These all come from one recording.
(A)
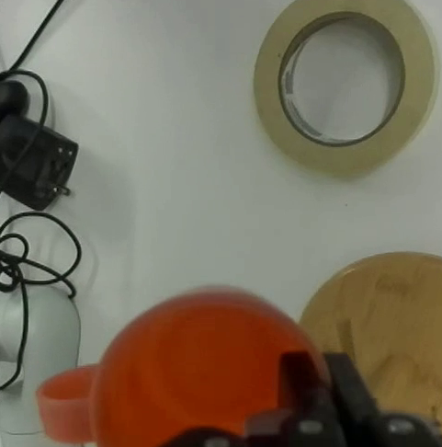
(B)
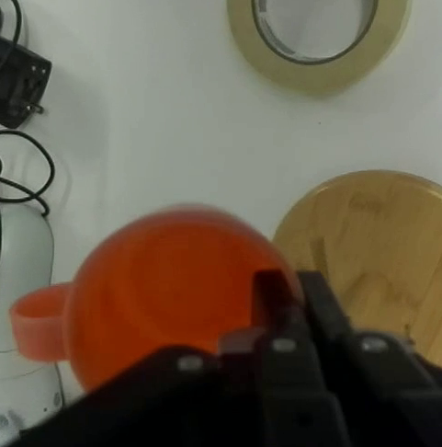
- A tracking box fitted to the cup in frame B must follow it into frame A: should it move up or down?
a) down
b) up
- a)
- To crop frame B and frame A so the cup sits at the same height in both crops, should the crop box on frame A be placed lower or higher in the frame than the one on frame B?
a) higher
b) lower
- b)
